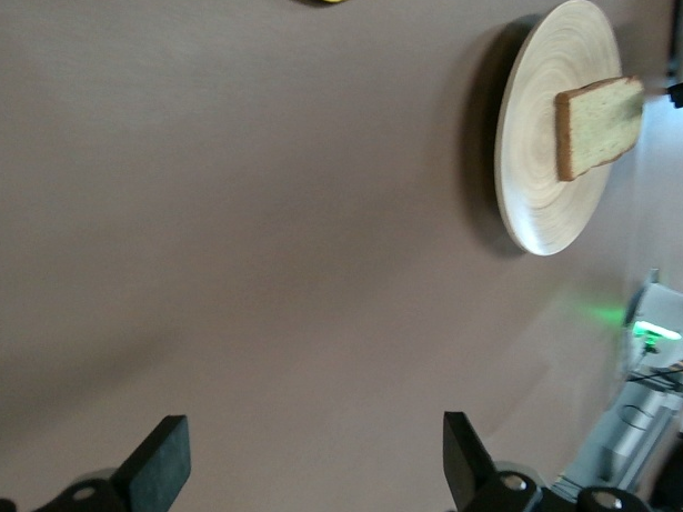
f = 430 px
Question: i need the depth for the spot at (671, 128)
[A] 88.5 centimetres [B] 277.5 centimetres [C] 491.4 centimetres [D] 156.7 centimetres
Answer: A

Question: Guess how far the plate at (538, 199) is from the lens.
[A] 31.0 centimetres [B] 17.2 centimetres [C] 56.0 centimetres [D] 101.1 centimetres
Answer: C

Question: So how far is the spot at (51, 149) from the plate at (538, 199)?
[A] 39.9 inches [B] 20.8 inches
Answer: B

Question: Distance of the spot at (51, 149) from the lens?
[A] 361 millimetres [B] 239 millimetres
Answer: B

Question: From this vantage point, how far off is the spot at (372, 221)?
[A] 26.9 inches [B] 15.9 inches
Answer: B

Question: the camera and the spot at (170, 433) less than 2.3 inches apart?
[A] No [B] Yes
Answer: A

